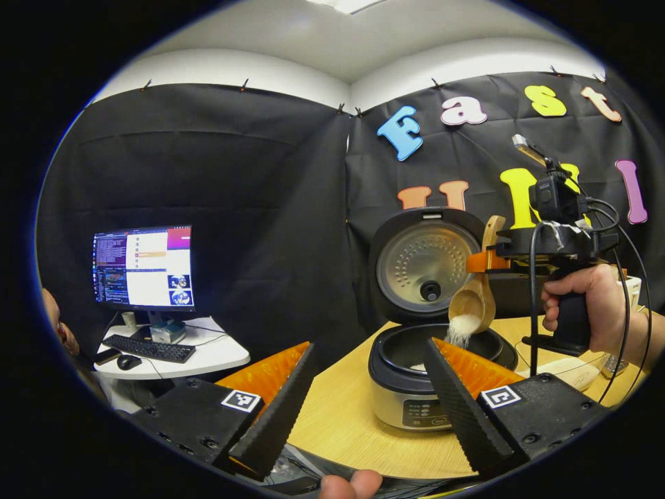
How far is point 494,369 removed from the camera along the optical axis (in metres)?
0.075

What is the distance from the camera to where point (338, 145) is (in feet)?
3.581

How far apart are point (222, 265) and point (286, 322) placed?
382 millimetres

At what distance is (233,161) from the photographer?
2.564ft

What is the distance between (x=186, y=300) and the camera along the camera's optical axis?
21.23 inches

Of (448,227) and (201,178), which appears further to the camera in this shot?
(201,178)

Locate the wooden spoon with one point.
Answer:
[474,301]

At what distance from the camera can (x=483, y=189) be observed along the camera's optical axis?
0.654 meters

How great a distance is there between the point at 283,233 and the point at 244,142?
49.3cm

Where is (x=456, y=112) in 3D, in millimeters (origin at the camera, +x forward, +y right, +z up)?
(698, 520, 721)

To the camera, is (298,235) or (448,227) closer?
(448,227)

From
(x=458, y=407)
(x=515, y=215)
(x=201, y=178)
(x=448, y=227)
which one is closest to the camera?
(x=458, y=407)

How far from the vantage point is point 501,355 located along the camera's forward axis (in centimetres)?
19.3

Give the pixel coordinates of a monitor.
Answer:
(143, 267)

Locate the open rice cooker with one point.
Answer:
(415, 367)

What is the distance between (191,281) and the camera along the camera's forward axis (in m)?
0.561

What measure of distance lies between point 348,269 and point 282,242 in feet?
1.179

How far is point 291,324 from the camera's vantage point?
907mm

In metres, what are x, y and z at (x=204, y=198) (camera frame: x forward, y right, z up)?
(0.727, -0.504, 0.217)

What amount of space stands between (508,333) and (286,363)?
684 mm
